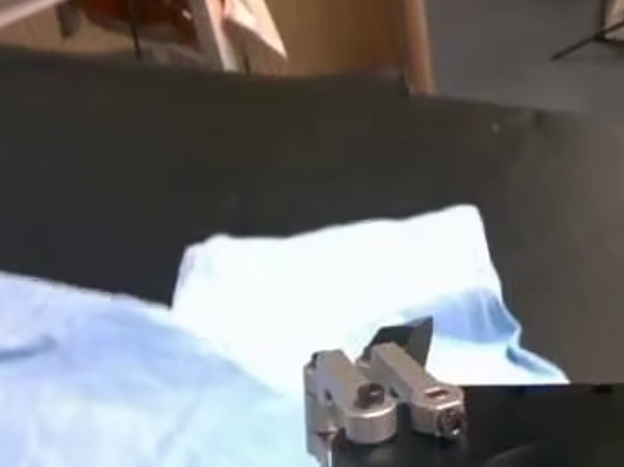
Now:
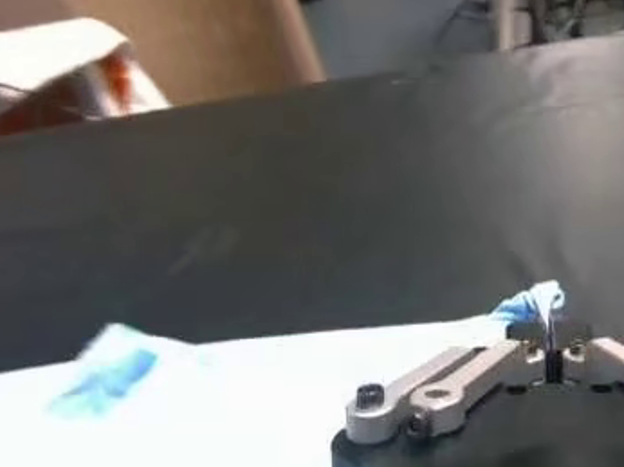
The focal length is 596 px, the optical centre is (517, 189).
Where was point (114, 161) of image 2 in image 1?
[174, 140]
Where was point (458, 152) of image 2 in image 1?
[544, 284]
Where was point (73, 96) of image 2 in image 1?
out of view
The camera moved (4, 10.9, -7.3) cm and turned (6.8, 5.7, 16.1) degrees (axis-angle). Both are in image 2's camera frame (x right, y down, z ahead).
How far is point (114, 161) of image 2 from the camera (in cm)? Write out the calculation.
Match in image 1: (174, 140)
Lens distortion: small
With the camera's turn undone = (174, 140) rotated by (-6.8, -5.7, -16.1) degrees = (98, 322)
Shift in y = 322 - 161 = 161 px
Pixels from centre = 322 - 189 = 133 px
Depth = (focal length * move down - pixels from centre * move ahead) / shift = (596 * 10.9 - 133 * (-7.3)) / 161 = (6496.4 - (-970.9)) / 161 = 7467.3 / 161 = 46.4 cm
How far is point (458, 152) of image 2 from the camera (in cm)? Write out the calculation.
Match in image 1: (544, 284)
Lens distortion: small
With the camera's turn undone = (544, 284) rotated by (-6.8, -5.7, -16.1) degrees = (521, 354)
Shift in y = 354 - 152 = 202 px
Pixels from centre = 354 - 189 = 165 px
Depth = (focal length * move down - pixels from centre * move ahead) / shift = (596 * 10.9 - 165 * (-7.3)) / 202 = (6496.4 - (-1204.5)) / 202 = 7700.9 / 202 = 38.1 cm
